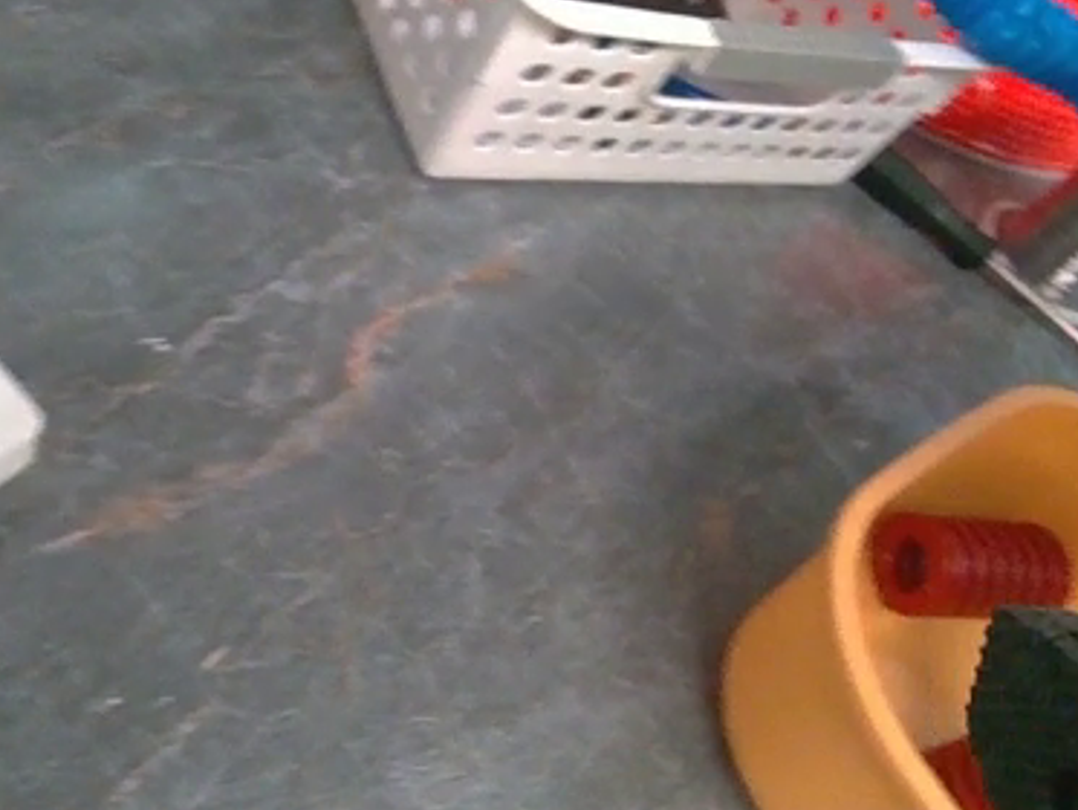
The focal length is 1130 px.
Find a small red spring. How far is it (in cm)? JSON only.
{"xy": [937, 568], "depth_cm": 31.3}
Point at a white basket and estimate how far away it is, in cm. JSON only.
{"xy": [521, 82], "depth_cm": 32.7}
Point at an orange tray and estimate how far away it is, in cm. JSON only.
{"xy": [842, 689], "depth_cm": 23.5}
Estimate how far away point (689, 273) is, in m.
0.386
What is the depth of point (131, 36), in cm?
35.1
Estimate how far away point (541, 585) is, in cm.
29.1
